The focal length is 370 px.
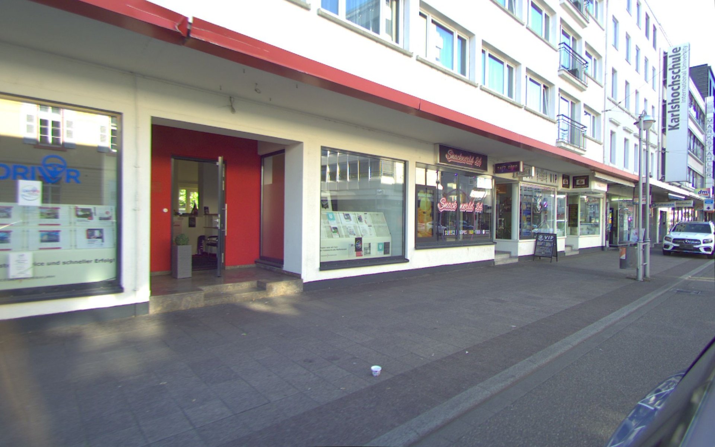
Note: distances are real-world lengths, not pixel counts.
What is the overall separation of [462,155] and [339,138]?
13.9 ft

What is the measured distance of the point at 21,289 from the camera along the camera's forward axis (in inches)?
176

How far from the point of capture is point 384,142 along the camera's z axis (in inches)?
335

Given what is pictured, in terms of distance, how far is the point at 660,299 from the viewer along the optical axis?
734cm

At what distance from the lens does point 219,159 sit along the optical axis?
8008 millimetres

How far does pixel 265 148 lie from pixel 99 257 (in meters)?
4.09

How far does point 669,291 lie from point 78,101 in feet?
37.7

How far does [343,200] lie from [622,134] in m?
18.8

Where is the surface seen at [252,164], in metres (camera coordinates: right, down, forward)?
(-2.30, -1.20, 8.47)

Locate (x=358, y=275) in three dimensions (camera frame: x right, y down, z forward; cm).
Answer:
(11, 117, 795)

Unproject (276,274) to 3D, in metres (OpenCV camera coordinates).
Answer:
(-1.52, 1.06, 7.40)

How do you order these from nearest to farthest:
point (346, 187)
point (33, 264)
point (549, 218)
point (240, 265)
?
point (33, 264)
point (240, 265)
point (346, 187)
point (549, 218)

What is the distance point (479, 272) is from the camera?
10056 mm

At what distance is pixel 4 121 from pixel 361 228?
8212 millimetres

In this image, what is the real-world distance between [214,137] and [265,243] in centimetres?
253

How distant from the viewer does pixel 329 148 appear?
753 centimetres

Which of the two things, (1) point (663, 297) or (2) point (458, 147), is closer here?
(1) point (663, 297)

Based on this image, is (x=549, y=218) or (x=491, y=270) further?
(x=549, y=218)

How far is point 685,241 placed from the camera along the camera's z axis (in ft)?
55.4

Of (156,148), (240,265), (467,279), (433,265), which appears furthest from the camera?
(433,265)

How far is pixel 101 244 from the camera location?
202 inches

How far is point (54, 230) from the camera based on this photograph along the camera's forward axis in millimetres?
4862

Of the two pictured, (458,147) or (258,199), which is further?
(458,147)
